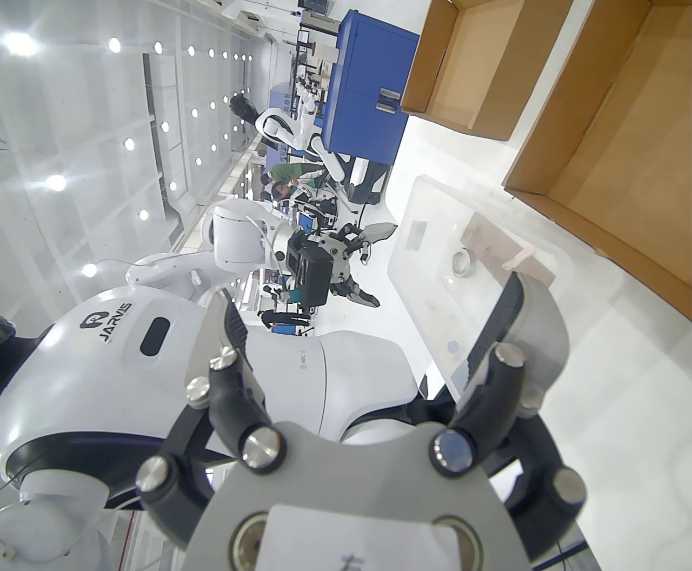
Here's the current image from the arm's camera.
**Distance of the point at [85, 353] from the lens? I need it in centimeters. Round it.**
About 28 centimeters.

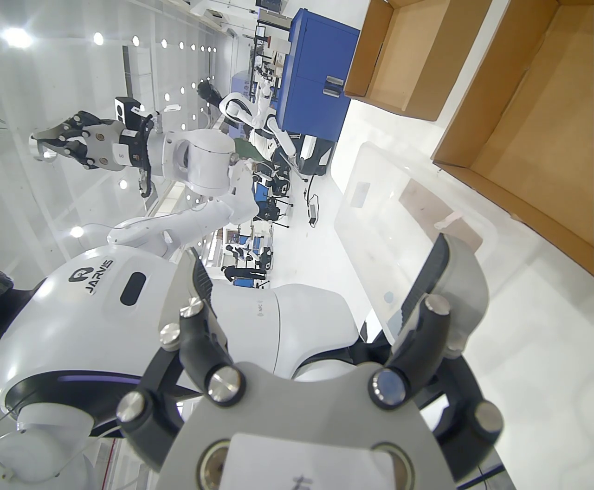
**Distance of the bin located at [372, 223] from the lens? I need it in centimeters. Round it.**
About 52 centimeters.

